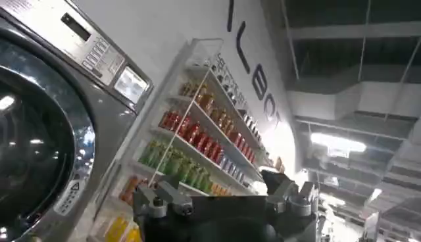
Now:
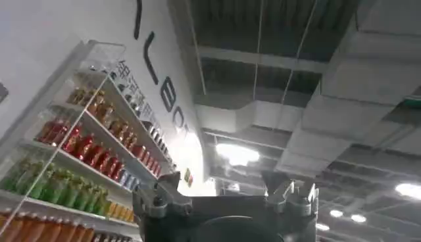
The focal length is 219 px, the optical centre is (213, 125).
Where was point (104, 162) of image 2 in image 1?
[207, 146]
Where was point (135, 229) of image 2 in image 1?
hidden
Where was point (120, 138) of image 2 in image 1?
[219, 125]
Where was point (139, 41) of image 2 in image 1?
[232, 32]
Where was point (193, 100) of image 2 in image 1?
[284, 87]
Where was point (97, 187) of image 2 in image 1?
[202, 168]
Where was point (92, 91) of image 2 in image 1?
[197, 84]
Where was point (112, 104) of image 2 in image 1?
[213, 95]
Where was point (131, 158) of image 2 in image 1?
[229, 144]
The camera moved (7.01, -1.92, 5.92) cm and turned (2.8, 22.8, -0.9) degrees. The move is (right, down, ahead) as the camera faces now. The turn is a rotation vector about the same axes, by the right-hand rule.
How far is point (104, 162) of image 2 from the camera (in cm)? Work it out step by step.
Same point in image 1: (207, 146)
Lens distortion: small
Corrected for the turn = (207, 146) rotated by (-2.8, -22.8, 0.9) degrees = (113, 159)
Disparity in x = 113 - 104 = 9 px, too small to triangulate
Estimated depth ≈ 203.0 cm
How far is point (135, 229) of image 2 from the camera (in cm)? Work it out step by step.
Same point in image 1: hidden, so can't triangulate
Estimated depth ≈ 343.8 cm
